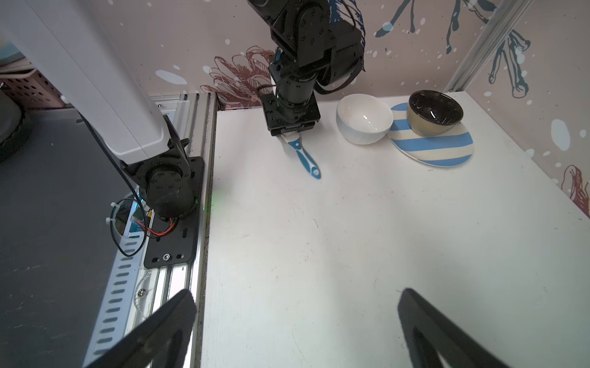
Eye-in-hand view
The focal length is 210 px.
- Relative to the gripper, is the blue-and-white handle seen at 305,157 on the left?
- nope
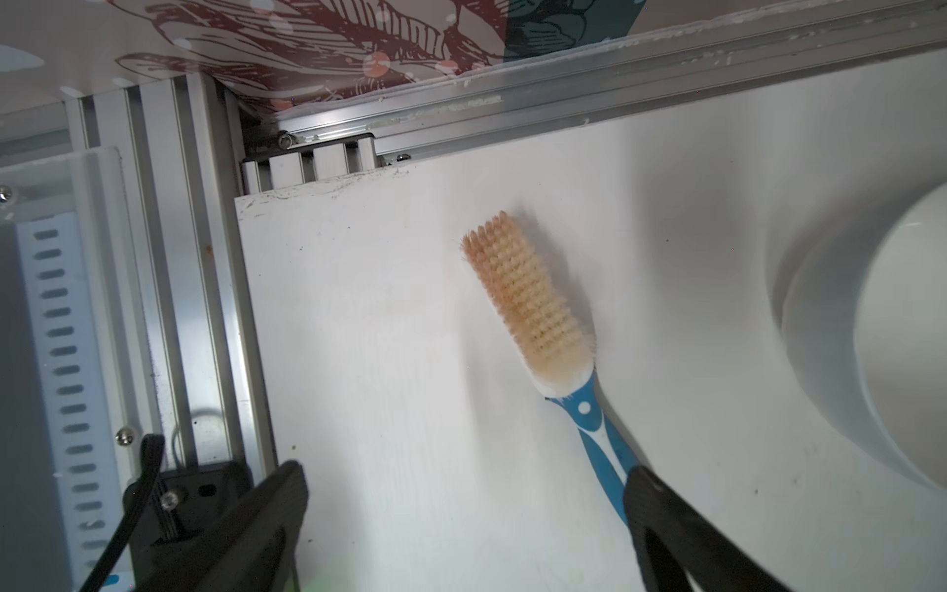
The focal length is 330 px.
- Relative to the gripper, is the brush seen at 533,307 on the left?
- nope
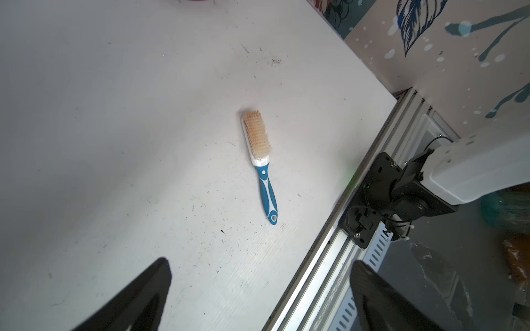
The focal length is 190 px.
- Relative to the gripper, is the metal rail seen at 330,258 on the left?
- nope
